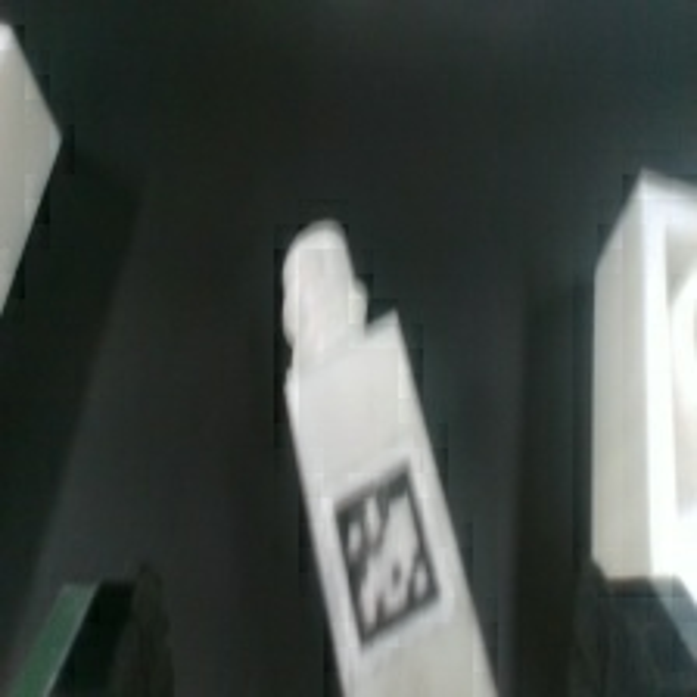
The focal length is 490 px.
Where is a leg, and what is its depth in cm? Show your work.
Pixel: (359, 437)
Edge pixels: (301, 484), (431, 452)
Span in pixels = √((431 - 301)² + (484 - 452)²) = 134 px
Physical span ≈ 3.1 cm
Distance = focal length · physical span / span in pixels = 490 · 3.1 / 134 = 11.3 cm
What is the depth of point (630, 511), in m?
0.122
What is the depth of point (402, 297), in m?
0.159
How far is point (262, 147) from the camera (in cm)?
17.4
